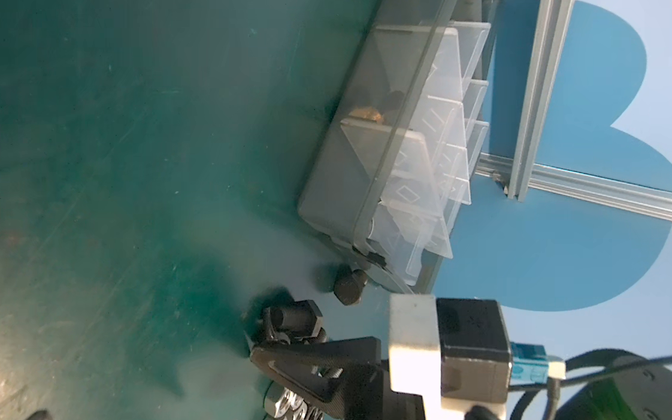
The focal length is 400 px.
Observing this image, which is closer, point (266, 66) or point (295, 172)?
point (266, 66)

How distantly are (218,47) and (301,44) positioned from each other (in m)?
0.062

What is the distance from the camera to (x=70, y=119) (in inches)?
4.27

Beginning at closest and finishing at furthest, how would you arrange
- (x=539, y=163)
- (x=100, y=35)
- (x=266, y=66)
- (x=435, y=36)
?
(x=100, y=35)
(x=266, y=66)
(x=435, y=36)
(x=539, y=163)

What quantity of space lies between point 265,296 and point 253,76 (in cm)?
13.4

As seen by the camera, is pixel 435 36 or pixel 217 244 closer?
pixel 217 244

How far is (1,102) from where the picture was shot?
90 mm

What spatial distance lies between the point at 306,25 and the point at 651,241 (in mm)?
781

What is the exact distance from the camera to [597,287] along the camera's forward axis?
2.540 ft

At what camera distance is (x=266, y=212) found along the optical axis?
22.7cm

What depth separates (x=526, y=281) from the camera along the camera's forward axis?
0.796 metres

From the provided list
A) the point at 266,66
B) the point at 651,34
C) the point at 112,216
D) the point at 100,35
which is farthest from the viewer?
the point at 651,34

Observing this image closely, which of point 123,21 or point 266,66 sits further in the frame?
point 266,66

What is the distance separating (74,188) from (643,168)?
82.6 centimetres

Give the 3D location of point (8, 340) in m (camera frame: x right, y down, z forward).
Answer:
(-0.103, 0.039, 0.113)

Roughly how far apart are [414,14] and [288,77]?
0.314 ft

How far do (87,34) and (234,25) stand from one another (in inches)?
2.59

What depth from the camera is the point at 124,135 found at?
128 millimetres

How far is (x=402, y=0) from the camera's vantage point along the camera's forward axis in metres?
0.257

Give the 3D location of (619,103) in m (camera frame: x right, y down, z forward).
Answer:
(0.378, -0.141, 0.627)

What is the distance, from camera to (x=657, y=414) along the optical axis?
0.716 feet

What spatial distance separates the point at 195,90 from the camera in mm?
150

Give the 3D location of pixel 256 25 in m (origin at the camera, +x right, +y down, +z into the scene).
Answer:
(-0.036, -0.077, 0.170)
